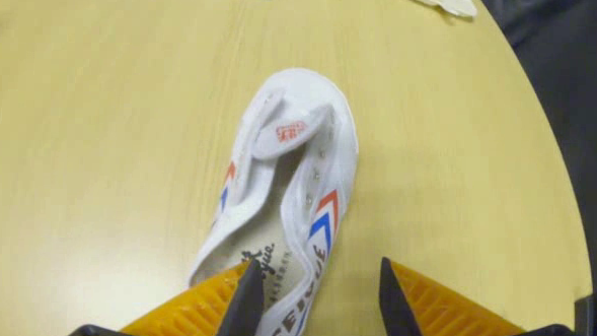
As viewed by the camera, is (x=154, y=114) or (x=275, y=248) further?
(x=154, y=114)

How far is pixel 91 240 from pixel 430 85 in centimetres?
38.7

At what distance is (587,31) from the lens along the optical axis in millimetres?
559

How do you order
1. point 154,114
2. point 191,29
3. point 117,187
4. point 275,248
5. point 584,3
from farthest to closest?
1. point 584,3
2. point 191,29
3. point 154,114
4. point 117,187
5. point 275,248

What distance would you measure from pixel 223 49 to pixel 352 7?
20.9cm

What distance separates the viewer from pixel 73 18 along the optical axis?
0.911ft

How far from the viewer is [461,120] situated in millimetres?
350

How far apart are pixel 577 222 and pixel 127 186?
0.520 metres

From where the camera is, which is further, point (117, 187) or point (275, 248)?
point (117, 187)

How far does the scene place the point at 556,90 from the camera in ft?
2.294

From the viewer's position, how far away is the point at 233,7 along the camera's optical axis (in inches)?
13.34

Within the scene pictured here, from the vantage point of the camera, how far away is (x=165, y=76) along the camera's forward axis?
0.904 ft

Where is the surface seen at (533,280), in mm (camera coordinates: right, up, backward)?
(247, -147, -275)

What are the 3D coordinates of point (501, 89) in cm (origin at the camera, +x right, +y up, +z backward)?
(29.2, 12.7, -40.5)

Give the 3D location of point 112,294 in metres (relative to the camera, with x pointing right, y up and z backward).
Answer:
(-0.131, -0.102, -0.190)

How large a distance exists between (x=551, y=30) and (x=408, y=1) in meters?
0.612

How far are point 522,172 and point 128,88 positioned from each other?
43.9cm

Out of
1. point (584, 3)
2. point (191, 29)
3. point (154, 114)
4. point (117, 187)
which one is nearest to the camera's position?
point (117, 187)

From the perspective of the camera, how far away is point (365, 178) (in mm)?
281

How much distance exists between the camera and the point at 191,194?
239 millimetres

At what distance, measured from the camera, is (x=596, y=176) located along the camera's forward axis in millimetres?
565

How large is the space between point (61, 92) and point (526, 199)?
0.501 metres

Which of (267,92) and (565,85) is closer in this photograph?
(267,92)
